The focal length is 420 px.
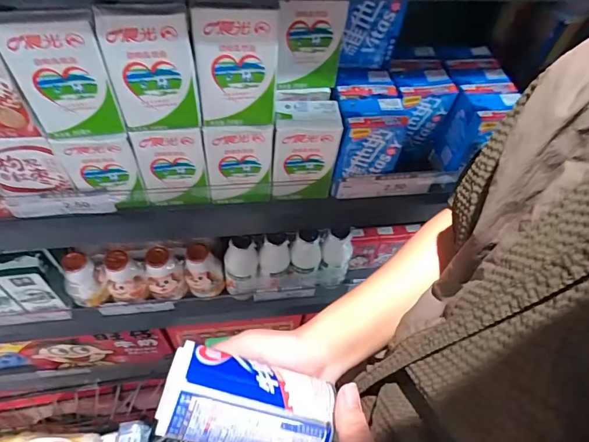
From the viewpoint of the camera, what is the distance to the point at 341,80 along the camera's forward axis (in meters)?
0.428

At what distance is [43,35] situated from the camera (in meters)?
0.286

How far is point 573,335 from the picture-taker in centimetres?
19.3

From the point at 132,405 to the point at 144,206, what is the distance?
0.497 meters

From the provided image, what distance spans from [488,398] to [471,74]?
0.357 meters

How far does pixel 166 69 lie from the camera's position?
12.80 inches

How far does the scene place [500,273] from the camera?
0.862 feet

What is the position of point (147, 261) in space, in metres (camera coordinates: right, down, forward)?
(-0.213, 0.058, 0.603)

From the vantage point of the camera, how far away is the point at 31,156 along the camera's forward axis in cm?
37.8

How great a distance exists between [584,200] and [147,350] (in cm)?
80.2

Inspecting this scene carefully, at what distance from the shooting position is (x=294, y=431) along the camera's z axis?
0.292m

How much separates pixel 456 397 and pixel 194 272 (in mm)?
453

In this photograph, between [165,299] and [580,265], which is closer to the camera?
[580,265]

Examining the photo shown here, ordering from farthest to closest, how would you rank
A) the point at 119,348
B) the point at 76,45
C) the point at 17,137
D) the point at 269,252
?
the point at 119,348, the point at 269,252, the point at 17,137, the point at 76,45

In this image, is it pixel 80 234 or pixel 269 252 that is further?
pixel 269 252

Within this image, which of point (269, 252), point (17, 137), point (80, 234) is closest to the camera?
point (17, 137)

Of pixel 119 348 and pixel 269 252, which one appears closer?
pixel 269 252

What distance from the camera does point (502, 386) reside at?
21.7 centimetres

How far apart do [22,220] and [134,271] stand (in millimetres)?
201

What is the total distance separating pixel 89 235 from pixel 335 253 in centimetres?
33.9

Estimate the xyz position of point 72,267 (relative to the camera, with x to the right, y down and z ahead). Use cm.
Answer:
(-31.3, 6.5, 58.9)

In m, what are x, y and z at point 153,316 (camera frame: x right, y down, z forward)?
(-0.226, 0.154, 0.672)

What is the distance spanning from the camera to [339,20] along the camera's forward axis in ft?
1.193
